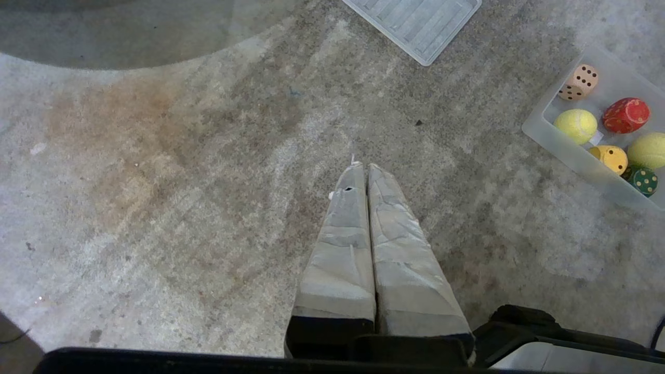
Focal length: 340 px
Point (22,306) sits 22.2 inches from the camera.
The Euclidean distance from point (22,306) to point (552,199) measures 37.5 inches.
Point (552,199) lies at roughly 24.7 inches from the camera.
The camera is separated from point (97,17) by 24.5 inches.
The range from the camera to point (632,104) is 23.5 inches.
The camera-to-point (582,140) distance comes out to 23.2 inches.
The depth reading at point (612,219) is 24.8 inches.
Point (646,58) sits 26.3 inches from the camera.
